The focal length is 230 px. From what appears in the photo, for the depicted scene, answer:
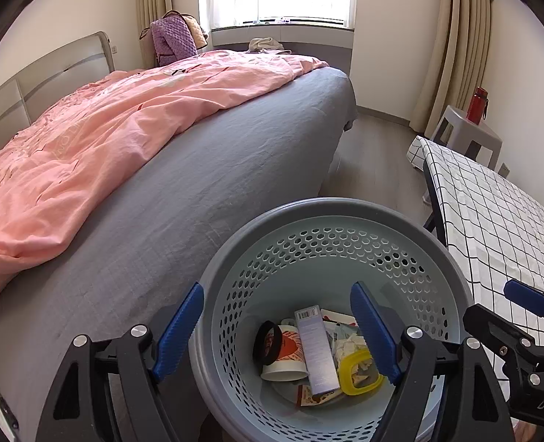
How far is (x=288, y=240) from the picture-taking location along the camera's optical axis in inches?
10.17

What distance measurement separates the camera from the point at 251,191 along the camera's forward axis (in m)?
0.279

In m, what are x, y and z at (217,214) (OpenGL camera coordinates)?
(-0.060, 0.007, -0.240)

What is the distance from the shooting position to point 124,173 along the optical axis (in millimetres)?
231

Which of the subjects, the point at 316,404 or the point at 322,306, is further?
the point at 322,306

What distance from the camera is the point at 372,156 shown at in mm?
1242

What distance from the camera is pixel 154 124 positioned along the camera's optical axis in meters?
0.276

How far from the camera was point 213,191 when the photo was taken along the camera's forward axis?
0.819 ft

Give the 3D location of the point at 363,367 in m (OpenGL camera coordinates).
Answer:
(0.150, -0.242, -0.292)

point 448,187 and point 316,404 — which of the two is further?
point 448,187

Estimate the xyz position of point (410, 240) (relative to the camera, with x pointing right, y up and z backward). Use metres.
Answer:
(0.156, -0.021, -0.218)

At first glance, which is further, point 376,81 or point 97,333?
point 376,81

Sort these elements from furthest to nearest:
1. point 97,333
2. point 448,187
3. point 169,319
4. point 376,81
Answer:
1. point 376,81
2. point 448,187
3. point 97,333
4. point 169,319

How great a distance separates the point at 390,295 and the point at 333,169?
957 millimetres

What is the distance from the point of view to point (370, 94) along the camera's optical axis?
1562mm

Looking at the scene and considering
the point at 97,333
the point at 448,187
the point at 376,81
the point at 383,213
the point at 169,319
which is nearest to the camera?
the point at 169,319

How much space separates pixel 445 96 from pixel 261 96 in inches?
62.18

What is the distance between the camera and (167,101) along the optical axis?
30.2 centimetres

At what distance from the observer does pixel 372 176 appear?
1.114m

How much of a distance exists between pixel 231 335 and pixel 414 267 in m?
0.222

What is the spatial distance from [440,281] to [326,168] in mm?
549

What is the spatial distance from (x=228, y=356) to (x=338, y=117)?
759mm

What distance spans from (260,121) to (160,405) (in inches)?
15.44
